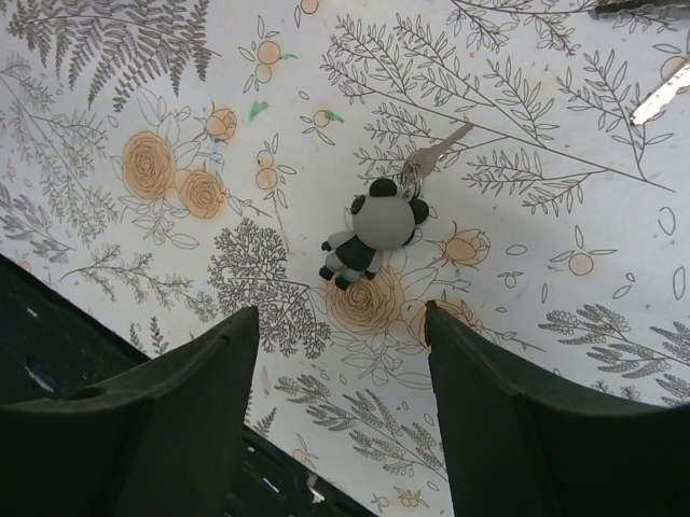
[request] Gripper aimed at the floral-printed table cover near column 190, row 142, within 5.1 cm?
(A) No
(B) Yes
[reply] (A)
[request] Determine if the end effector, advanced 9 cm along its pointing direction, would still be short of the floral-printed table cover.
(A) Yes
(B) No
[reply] (A)
